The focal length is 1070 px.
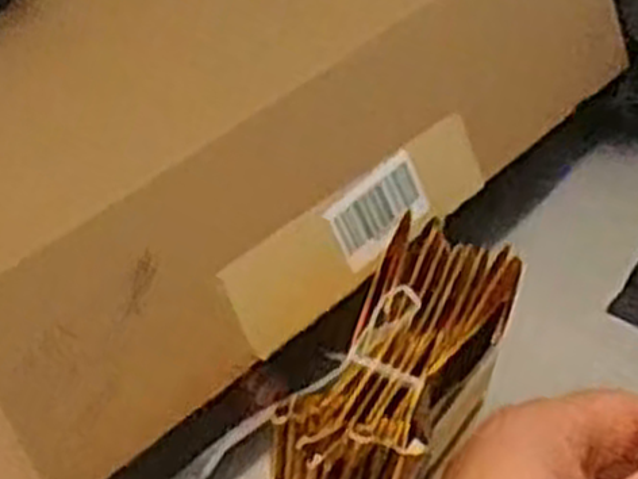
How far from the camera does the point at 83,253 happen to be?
0.35 meters

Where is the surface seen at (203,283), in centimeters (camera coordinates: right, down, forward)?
(-4.2, 1.6, 38.7)

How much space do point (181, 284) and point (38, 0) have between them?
0.15 metres

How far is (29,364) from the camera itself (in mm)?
346

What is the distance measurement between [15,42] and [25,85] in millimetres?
22

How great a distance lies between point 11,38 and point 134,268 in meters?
0.14

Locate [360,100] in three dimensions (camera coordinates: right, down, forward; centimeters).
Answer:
(1.6, -5.5, 42.8)

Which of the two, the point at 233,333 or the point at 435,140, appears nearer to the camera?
the point at 233,333

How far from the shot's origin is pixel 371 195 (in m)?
0.44

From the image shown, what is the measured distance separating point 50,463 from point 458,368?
0.15m

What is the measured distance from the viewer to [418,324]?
0.39 metres

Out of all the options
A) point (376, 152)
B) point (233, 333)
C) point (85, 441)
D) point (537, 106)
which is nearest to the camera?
point (85, 441)

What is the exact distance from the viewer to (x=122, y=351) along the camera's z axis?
367mm

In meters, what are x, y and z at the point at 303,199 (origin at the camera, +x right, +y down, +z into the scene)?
(-0.006, -0.015, 0.413)

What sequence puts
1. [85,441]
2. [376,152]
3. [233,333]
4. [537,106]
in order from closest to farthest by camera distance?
[85,441] < [233,333] < [376,152] < [537,106]

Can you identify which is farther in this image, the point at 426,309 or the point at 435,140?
the point at 435,140

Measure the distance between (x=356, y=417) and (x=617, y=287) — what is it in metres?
0.17

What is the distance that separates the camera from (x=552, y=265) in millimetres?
493

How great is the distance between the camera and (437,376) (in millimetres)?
391

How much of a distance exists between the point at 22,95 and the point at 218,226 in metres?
0.12

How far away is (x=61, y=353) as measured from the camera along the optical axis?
353mm

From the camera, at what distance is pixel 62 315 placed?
35.2 cm

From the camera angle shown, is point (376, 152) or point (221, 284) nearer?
point (221, 284)
